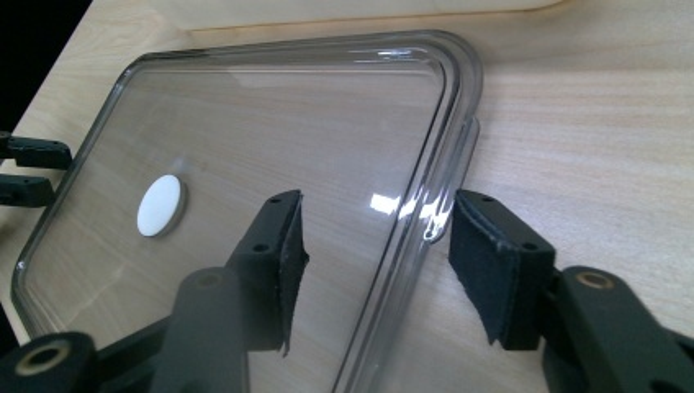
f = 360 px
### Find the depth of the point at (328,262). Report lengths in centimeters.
13.1 centimetres.

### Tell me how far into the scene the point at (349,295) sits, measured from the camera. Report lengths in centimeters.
12.2 centimetres.

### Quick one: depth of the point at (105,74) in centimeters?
33.4 centimetres.

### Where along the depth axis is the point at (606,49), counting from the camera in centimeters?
11.0 centimetres.

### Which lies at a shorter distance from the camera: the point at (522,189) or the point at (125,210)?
The point at (522,189).

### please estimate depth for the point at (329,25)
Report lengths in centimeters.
17.6 centimetres.

